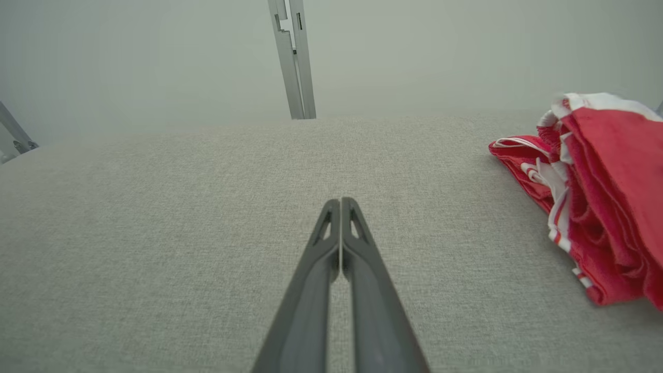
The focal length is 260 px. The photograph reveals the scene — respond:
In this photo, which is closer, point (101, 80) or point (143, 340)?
point (143, 340)

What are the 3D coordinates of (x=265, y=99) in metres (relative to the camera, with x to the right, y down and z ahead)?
(-0.182, -0.244, 0.727)

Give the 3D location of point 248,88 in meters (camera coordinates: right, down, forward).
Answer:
(-0.226, -0.270, 0.709)

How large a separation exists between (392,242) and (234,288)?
129 mm

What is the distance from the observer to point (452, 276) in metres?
0.187

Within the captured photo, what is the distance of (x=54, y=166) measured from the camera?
37.7cm

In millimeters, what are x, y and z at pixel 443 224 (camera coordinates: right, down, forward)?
(99, 34, 224)

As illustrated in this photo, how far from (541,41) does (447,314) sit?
72.9 cm

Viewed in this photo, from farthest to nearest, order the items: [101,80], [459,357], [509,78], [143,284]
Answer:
[101,80]
[509,78]
[143,284]
[459,357]

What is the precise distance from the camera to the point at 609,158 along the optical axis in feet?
0.503

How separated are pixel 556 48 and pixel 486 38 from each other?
0.570 feet

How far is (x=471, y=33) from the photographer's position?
0.588m

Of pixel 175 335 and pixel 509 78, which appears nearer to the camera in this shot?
pixel 175 335

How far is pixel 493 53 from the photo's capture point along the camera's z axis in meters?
0.609

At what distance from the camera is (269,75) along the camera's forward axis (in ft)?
2.245

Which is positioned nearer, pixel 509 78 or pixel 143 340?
pixel 143 340

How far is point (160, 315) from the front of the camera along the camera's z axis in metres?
0.182

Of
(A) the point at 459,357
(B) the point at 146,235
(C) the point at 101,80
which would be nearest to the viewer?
(A) the point at 459,357

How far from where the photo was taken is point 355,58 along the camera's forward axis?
0.644 m

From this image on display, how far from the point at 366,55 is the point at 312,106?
0.199m

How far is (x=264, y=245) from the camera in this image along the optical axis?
21.9cm

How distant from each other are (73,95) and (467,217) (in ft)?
3.623

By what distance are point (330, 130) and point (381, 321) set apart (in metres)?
0.352
